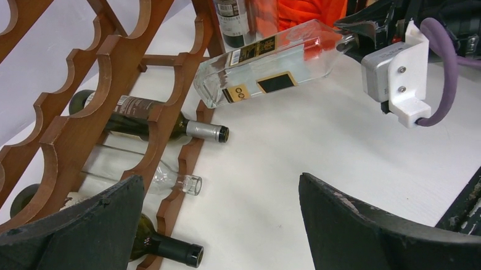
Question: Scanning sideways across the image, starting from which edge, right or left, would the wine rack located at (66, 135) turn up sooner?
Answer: Left.

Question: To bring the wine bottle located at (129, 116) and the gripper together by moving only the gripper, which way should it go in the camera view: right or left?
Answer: Left.

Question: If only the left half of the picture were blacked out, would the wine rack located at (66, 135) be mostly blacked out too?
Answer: Yes.

